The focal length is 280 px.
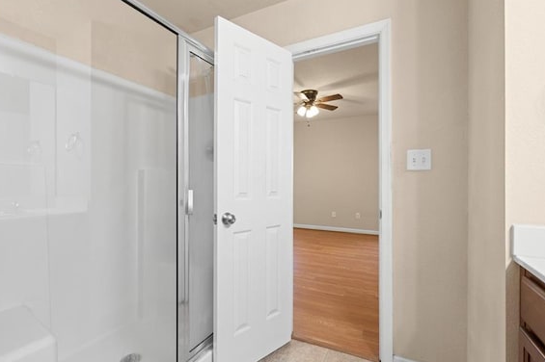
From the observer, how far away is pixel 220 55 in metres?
1.51

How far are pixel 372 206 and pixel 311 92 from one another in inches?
122

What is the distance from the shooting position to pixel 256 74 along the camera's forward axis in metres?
1.72

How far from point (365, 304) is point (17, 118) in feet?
8.94

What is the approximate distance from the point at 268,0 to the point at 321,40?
0.53 meters

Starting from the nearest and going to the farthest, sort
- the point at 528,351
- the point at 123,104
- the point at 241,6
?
the point at 528,351 < the point at 123,104 < the point at 241,6

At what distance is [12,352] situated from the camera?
912 millimetres

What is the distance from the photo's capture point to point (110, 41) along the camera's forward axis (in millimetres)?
1424

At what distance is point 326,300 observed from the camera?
8.64 feet

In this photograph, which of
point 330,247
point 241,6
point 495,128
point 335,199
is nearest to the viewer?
point 495,128

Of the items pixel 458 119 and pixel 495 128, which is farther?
pixel 458 119

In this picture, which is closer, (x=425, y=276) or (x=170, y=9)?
(x=425, y=276)

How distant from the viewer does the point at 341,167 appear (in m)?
6.25

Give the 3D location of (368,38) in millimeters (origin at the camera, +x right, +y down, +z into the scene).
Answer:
(615, -918, 1789)

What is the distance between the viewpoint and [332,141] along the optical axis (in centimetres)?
636

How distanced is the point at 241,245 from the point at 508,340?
120 centimetres

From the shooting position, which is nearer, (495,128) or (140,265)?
(495,128)

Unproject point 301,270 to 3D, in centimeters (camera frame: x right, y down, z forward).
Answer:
(36, 114, 353)

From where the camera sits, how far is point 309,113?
4.12 metres

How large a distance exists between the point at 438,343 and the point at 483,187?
0.97 metres

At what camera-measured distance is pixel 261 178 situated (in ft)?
5.74

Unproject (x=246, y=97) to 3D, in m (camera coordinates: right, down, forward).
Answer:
(-0.16, -0.50, 1.65)

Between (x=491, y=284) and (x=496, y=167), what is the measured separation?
462 mm
